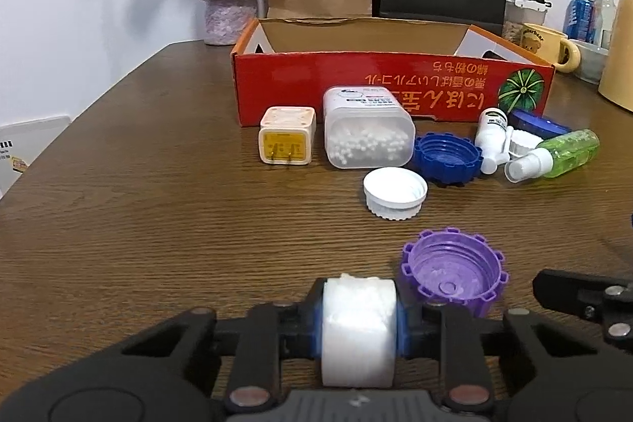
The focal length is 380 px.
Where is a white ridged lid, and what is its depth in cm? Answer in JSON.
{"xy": [395, 193], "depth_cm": 23.9}
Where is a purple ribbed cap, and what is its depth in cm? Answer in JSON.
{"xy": [451, 271], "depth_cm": 19.2}
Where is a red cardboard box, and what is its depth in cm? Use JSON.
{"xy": [363, 79], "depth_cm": 33.4}
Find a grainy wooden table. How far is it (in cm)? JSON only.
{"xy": [162, 210], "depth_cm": 23.6}
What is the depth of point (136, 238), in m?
0.211
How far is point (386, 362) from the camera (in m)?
0.109
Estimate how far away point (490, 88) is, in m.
0.361
